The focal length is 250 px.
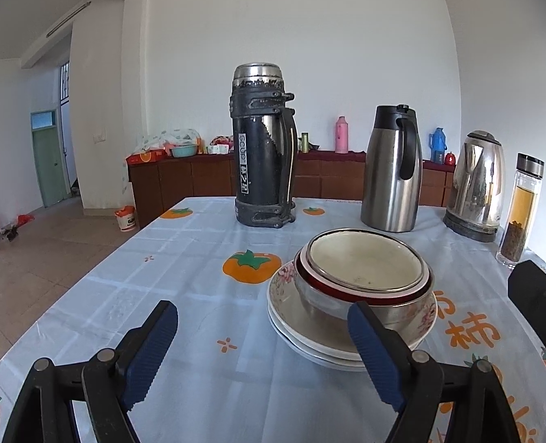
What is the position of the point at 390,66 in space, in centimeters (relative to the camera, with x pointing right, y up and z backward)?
(120.4, 158.8, -197.7)

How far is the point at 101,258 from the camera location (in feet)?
6.510

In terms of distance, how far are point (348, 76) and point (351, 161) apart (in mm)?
929

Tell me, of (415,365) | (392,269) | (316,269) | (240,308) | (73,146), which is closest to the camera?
(415,365)

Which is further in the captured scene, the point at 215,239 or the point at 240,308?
the point at 215,239

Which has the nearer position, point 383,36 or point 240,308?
point 240,308

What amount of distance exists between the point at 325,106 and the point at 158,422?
255.9 cm

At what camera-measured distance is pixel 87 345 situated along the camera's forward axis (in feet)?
0.649

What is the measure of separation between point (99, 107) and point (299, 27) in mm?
2695

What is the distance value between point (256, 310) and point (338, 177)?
1992 mm

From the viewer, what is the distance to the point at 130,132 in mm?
2592

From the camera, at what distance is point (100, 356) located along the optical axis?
0.060 meters

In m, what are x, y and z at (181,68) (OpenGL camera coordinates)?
(-0.991, 1.735, -2.292)

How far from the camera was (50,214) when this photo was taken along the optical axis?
339.7 cm

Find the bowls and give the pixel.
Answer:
(365,277)

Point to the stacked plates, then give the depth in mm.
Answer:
(312,342), 169 mm

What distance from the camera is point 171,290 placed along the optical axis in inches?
12.16

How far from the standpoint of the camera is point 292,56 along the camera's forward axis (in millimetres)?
2116

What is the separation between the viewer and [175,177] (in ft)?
7.602
